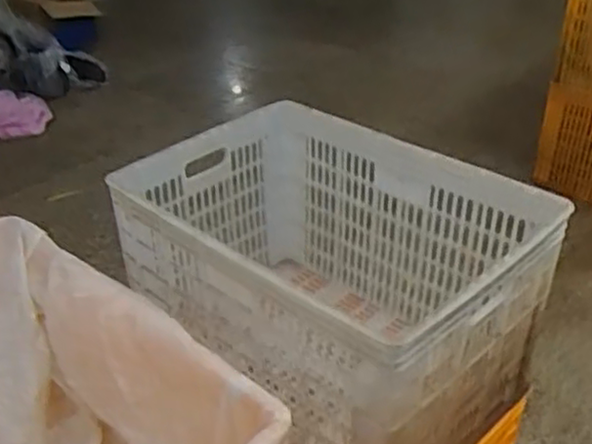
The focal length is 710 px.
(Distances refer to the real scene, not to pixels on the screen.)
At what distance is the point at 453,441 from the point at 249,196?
673 millimetres

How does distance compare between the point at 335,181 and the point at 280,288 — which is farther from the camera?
the point at 335,181

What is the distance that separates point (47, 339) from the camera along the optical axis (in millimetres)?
1058

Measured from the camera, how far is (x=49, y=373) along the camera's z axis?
104.7 centimetres

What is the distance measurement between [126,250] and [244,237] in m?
0.325

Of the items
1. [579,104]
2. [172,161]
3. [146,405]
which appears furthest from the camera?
[579,104]

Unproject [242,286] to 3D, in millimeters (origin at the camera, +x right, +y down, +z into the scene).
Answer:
(-82, 99, 1084)

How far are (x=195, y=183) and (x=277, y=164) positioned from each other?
23.0 cm

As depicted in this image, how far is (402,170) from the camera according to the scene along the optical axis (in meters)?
1.383

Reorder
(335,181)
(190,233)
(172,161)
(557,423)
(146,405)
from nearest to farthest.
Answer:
(146,405) < (190,233) < (172,161) < (335,181) < (557,423)

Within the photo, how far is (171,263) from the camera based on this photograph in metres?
1.286

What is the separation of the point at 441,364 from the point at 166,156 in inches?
26.29

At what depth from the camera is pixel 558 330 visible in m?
2.141

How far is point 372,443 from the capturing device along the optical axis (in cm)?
103.9

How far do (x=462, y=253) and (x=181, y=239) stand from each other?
0.544 meters

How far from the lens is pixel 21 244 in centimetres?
107.3

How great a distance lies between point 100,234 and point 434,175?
160.3cm

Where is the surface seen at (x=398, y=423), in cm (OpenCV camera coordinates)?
(14.0, 27.6, 97.6)

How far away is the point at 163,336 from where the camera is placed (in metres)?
0.904

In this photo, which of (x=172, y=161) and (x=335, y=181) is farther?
(x=335, y=181)

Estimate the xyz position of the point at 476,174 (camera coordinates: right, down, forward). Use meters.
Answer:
(0.311, -0.082, 1.256)

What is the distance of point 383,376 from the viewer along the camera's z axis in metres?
0.962

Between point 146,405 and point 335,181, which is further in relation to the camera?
point 335,181
